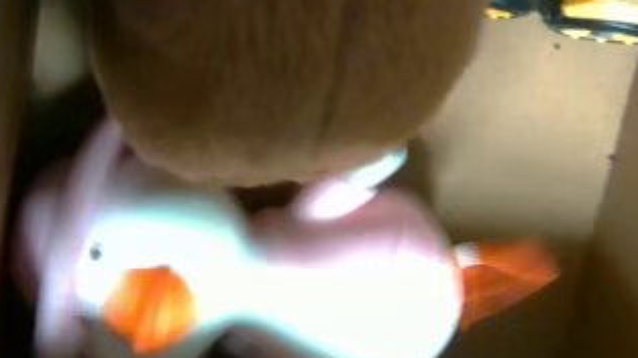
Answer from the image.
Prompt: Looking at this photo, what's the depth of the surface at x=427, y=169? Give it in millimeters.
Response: Looks like 204mm.

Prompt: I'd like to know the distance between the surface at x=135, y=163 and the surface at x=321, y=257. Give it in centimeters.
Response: My estimate is 4.6cm.

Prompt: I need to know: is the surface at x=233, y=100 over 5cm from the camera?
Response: Yep

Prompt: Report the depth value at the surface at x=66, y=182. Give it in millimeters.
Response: Somewhere near 130mm.

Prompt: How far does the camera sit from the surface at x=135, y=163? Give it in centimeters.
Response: Looks like 13.0cm.

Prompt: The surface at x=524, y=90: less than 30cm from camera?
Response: Yep

